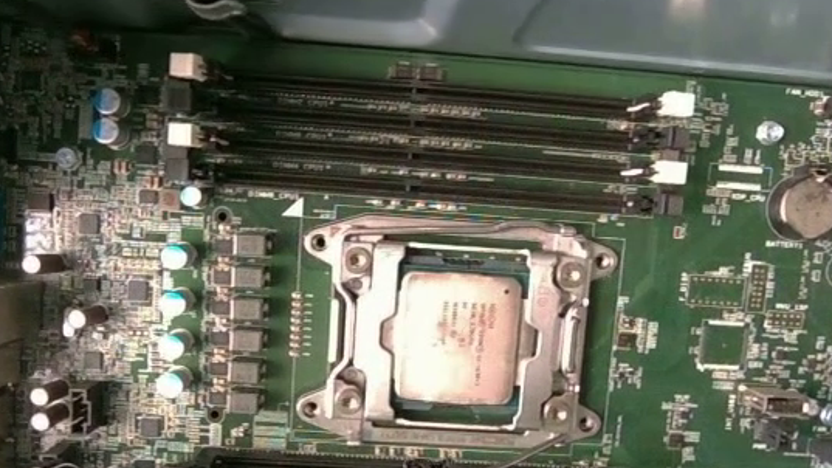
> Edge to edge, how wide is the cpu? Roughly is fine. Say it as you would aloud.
four centimetres
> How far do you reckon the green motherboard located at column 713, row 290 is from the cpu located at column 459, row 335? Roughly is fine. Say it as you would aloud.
nine centimetres
